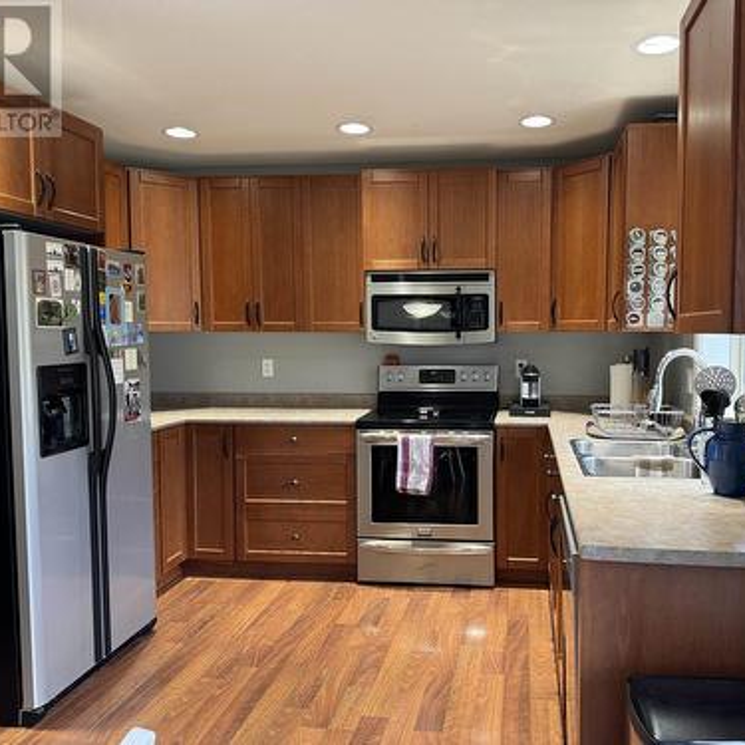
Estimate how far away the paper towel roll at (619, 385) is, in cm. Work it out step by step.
Edges: (621, 362), (621, 407)
Physical size ~ 24.0 cm
Apparent size = 407 - 362 = 45 px
Focal length ~ 670 px
Depth = focal length * physical size / apparent size = 670 * 24.0 / 45 = 357.3 cm
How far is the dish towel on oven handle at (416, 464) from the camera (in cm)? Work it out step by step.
Edges: (416, 433), (413, 495)
Physical size ~ 31.7 cm
Apparent size = sqrt((416 - 413)**2 + (495 - 433)**2) = 62 px
Depth = focal length * physical size / apparent size = 670 * 31.7 / 62 = 342.6 cm
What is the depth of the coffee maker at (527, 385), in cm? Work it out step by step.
Edges: (528, 362), (528, 416)
Physical size ~ 31.0 cm
Apparent size = 416 - 362 = 54 px
Depth = focal length * physical size / apparent size = 670 * 31.0 / 54 = 384.6 cm
